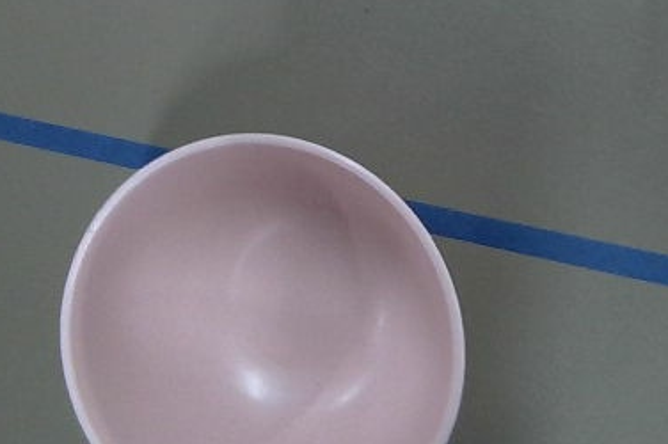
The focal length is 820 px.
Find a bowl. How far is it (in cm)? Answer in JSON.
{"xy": [263, 331], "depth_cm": 29.4}
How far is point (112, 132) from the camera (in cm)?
30.8
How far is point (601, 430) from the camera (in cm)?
28.2
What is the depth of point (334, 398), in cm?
28.8
